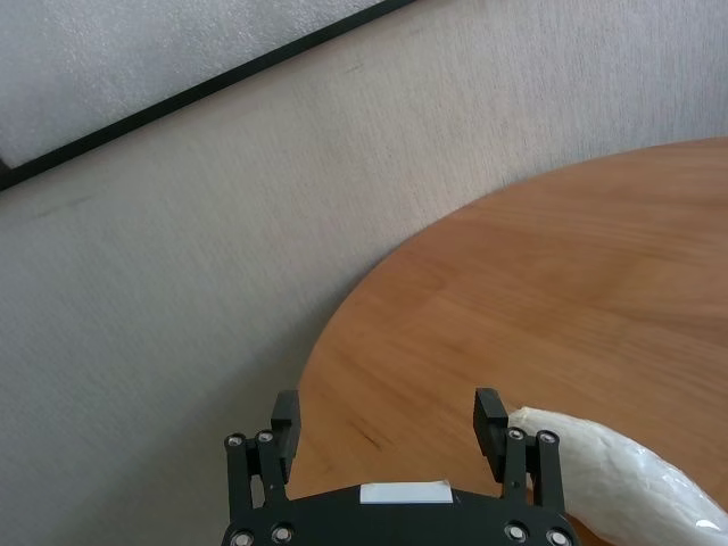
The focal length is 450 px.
[INFO] spatial distance the sandbag located at [620, 479] to the spot at pixel [97, 447]: 0.545 meters
[INFO] spatial distance the spot at pixel [705, 200] to the spot at pixel [282, 84]: 0.413 meters
[INFO] spatial distance the spot at pixel [658, 431] to the spot at pixel [185, 514]: 0.583 meters
[INFO] spatial distance the spot at pixel [32, 147] to the spot at pixel [313, 222]: 0.268 meters
[INFO] camera-nearest of the spot at pixel [282, 84] and the sandbag located at [620, 479]: The sandbag located at [620, 479]
